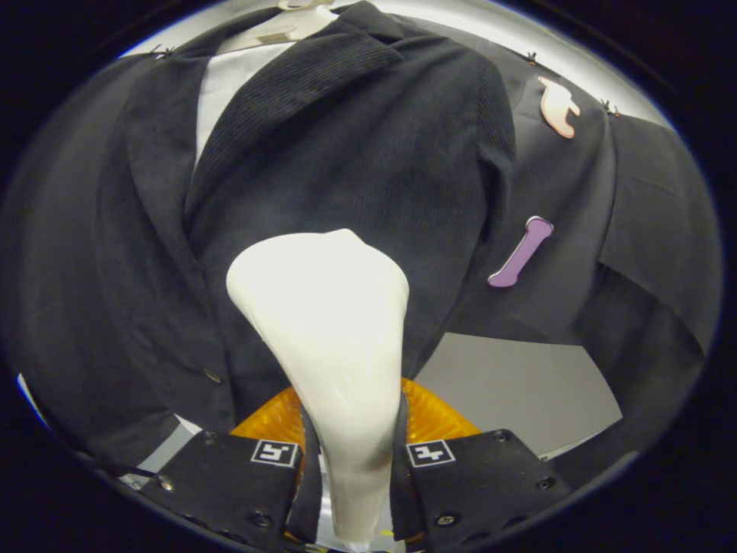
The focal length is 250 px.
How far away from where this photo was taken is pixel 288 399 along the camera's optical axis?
10.9cm

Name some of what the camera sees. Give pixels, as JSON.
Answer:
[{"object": "jacket", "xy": [355, 177]}]

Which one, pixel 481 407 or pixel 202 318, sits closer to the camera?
pixel 202 318

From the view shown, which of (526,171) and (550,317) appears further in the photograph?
(550,317)

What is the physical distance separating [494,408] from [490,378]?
69 mm

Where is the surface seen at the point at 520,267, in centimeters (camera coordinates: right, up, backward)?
(48.8, 3.4, -68.3)

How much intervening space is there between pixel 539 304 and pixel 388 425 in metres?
0.884

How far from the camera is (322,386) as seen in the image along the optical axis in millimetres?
107

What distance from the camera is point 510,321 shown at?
0.797 m

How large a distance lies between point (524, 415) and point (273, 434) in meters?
0.363

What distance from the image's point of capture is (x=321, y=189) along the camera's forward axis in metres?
0.151

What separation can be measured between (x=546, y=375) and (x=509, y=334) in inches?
21.22

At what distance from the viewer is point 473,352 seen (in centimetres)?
38.8

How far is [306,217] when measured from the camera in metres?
0.154

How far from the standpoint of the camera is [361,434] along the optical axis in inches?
3.63

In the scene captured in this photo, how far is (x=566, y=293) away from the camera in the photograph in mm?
681

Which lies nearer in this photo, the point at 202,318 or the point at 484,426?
the point at 202,318

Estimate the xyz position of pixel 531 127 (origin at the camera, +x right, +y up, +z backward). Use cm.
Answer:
(45.3, 46.9, -43.1)
